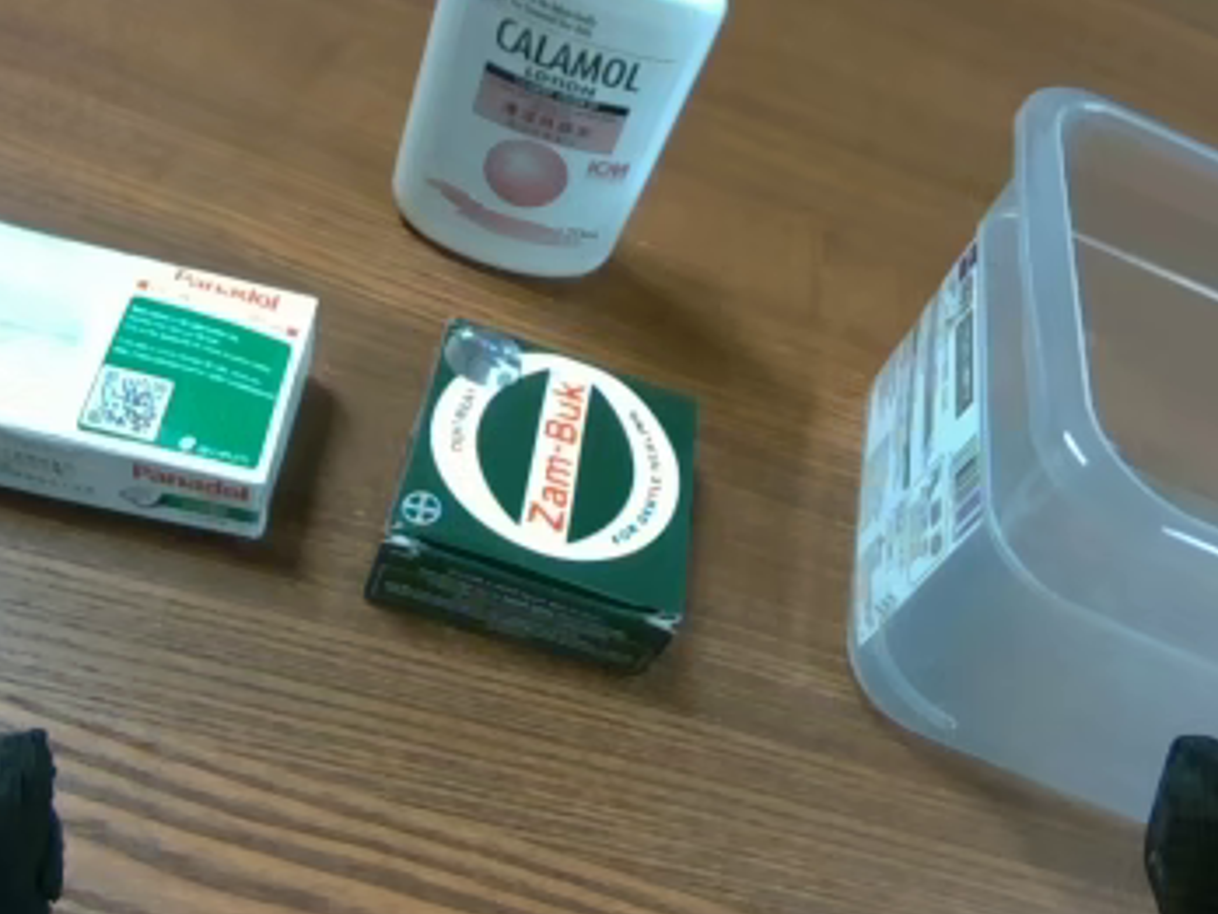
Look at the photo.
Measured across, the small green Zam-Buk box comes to 2.4 inches.
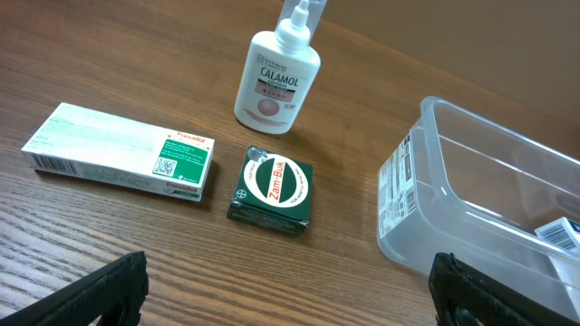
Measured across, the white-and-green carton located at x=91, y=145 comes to 2.0 inches.
